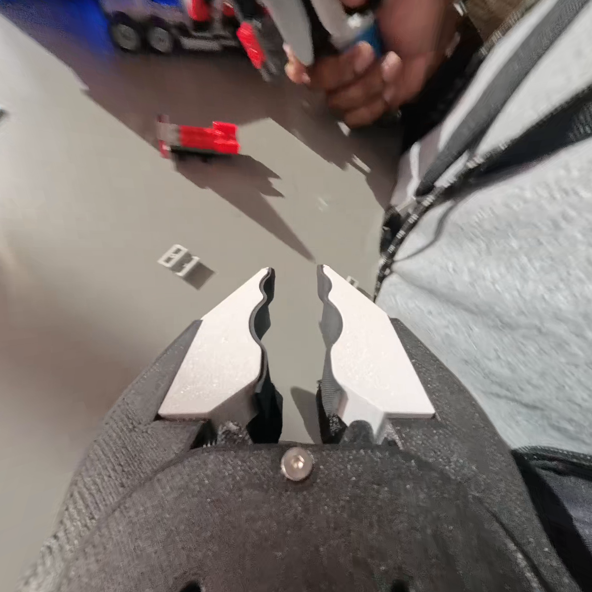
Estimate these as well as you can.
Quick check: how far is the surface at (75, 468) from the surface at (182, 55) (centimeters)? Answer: 30.3 centimeters
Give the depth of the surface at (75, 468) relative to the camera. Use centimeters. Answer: 11.2 centimeters
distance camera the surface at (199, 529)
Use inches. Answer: 1.7 inches
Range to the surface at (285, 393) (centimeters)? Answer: 15.0 centimeters
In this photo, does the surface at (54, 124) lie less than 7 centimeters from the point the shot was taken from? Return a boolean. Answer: false
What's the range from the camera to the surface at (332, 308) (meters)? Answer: 0.101 meters
